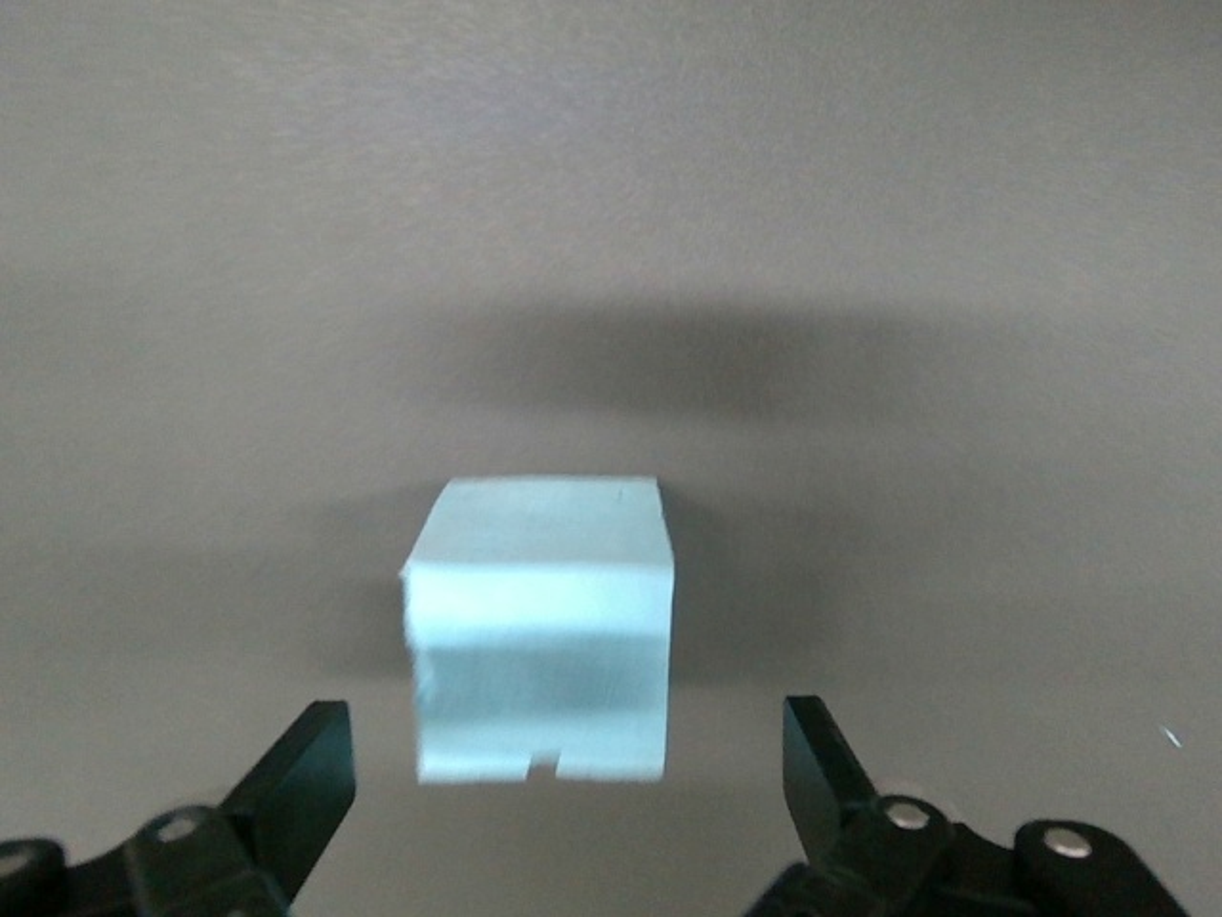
open gripper how much for the blue block at (x=545, y=619) (millimetres)? A rough figure will do. -> 57 millimeters
How far away does the blue block at (x=545, y=619) sit from the point where this was shot (millimetres)? A rough figure will do. -> 159 millimeters.
